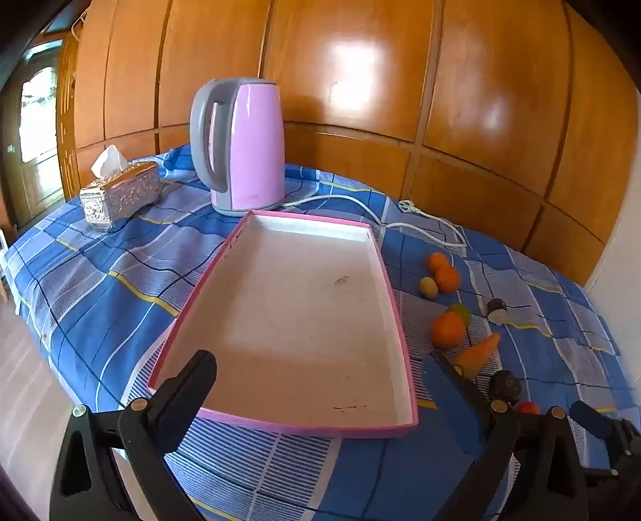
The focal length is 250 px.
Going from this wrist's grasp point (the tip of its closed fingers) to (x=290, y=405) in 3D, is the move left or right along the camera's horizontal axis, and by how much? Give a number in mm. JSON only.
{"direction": "left", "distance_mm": 20}

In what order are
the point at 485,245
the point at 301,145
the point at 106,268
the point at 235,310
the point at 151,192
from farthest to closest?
1. the point at 301,145
2. the point at 485,245
3. the point at 151,192
4. the point at 106,268
5. the point at 235,310

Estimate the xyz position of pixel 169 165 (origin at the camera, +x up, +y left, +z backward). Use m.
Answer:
(0.346, 0.457, -0.597)

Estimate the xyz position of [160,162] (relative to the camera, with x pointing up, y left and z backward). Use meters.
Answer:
(0.362, 0.492, -0.590)

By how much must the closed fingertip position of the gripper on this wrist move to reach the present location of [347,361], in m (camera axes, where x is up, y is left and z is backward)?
(-0.037, -0.026, -0.074)

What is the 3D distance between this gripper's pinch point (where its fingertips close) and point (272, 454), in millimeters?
93

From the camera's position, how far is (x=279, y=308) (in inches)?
9.66

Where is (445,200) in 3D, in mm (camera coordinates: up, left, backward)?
(186, -307, -515)

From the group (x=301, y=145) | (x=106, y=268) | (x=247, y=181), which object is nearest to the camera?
(x=106, y=268)

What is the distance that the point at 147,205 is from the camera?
0.429m

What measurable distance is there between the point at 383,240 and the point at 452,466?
0.334 metres

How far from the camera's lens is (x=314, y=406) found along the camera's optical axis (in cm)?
16.8

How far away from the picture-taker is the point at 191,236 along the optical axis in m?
0.338

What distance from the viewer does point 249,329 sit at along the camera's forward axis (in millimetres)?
219

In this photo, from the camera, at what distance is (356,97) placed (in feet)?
1.417

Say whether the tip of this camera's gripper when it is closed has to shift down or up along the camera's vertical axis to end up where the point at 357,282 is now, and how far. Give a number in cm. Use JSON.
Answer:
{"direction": "up", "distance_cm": 3.0}

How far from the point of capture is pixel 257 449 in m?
0.138

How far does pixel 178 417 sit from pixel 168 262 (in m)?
0.267

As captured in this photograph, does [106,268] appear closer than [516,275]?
Yes

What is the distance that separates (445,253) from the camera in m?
0.395

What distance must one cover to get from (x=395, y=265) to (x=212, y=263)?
250 millimetres

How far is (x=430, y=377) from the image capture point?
0.311 feet

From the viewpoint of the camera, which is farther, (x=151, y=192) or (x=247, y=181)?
(x=151, y=192)

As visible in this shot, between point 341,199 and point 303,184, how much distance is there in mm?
111

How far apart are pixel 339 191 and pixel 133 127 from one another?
773mm

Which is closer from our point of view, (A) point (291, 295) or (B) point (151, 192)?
(A) point (291, 295)

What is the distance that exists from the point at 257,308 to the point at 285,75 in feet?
1.768
